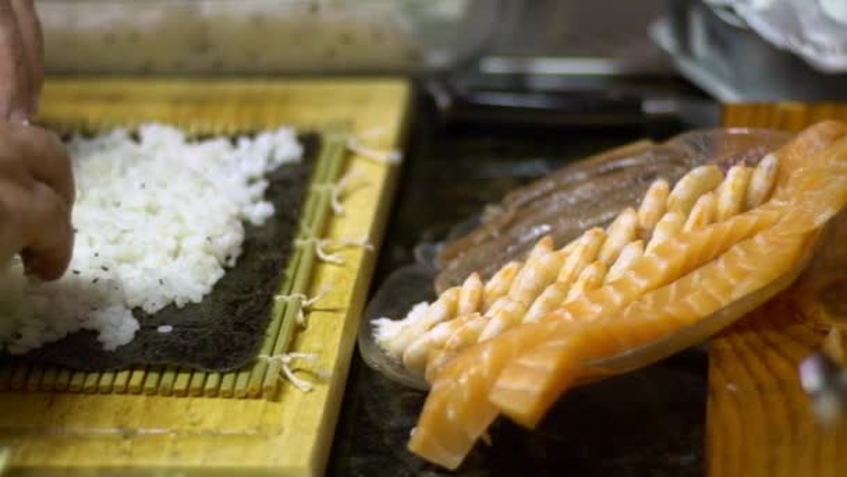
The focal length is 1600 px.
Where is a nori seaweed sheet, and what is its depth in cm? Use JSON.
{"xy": [219, 311], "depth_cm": 74.9}
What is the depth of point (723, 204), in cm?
72.4
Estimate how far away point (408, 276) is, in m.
0.80
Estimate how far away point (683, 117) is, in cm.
92.1
